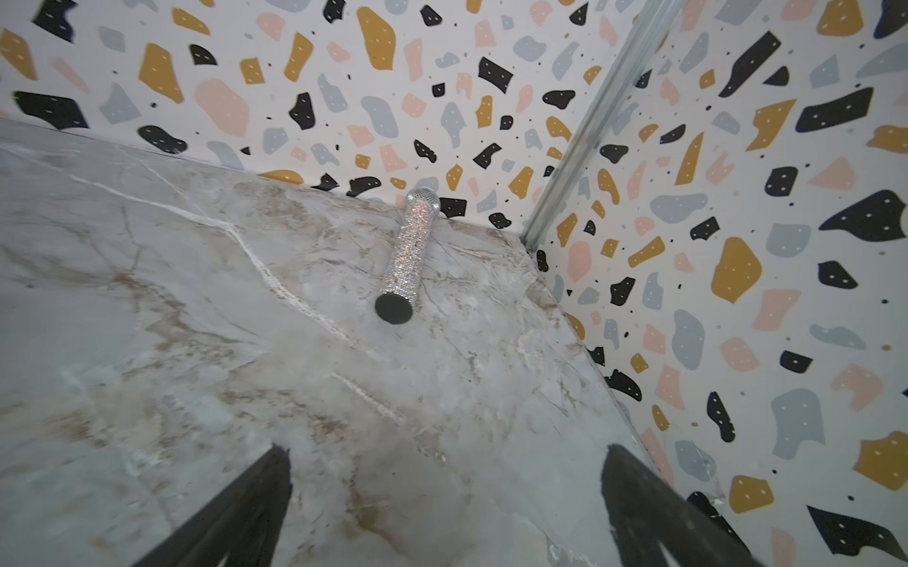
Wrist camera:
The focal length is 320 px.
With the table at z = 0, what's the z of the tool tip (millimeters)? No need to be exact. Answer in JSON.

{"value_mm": 142}

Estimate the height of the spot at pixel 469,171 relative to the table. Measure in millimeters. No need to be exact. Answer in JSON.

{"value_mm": 65}

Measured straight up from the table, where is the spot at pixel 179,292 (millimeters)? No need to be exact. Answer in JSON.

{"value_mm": 0}

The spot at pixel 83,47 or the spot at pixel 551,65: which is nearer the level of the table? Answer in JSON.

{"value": "spot at pixel 83,47"}

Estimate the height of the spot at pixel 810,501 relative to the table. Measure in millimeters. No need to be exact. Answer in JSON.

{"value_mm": 58}

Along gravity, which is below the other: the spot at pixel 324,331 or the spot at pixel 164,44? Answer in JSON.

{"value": "spot at pixel 324,331"}

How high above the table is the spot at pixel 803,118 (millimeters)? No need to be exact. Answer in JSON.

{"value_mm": 280}

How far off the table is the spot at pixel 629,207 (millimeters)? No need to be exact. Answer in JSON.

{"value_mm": 132}

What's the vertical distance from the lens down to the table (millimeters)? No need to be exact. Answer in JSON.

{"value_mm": 235}

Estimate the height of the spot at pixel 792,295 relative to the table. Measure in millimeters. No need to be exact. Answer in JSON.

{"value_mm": 164}

